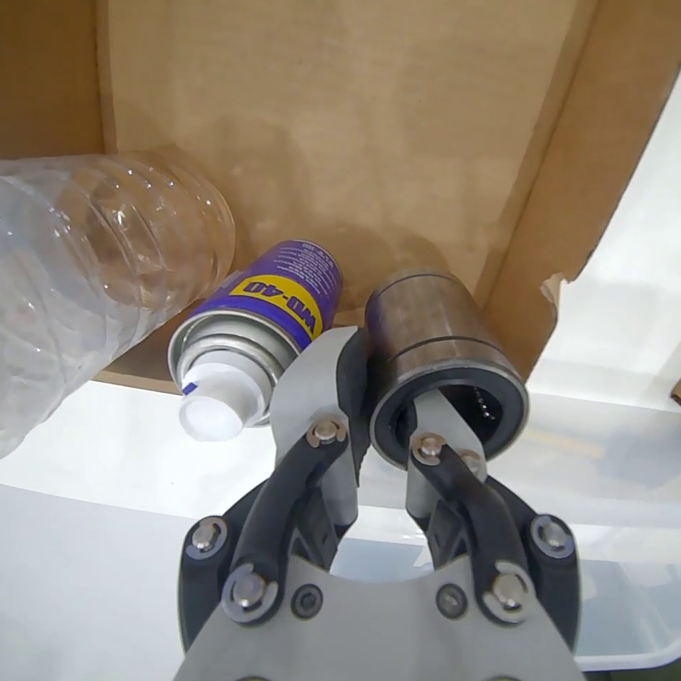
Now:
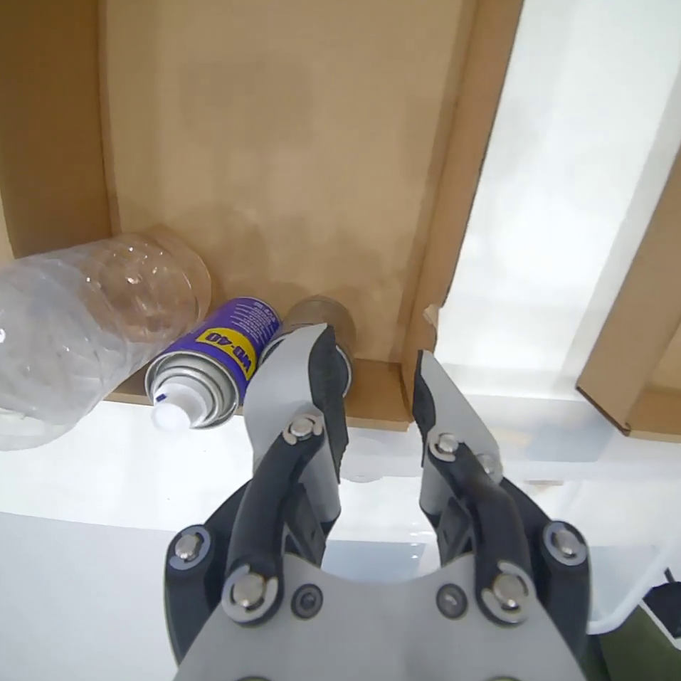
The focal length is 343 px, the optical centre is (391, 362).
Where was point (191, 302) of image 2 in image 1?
[208, 254]
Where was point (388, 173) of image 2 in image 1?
[495, 88]
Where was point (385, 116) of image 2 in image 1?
[502, 2]
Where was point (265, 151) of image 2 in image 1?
[323, 43]
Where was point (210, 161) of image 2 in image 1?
[245, 54]
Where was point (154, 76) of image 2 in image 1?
out of view
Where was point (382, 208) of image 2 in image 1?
[478, 141]
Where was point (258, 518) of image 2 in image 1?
on the gripper
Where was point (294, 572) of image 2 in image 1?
on the gripper
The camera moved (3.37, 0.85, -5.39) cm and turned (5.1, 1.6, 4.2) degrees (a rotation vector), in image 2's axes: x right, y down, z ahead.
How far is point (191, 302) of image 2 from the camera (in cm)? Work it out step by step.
Same point in image 1: (208, 254)
Lens distortion: small
Corrected for the turn = (208, 254) rotated by (-5.1, -1.6, -4.2) degrees = (193, 299)
Parallax in y = 299 - 302 = -3 px, too small to triangulate
Depth by eye ≈ 19.9 cm
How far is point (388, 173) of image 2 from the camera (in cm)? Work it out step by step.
Same point in image 1: (495, 88)
Lens distortion: too large to triangulate
Depth by eye ≈ 20.5 cm
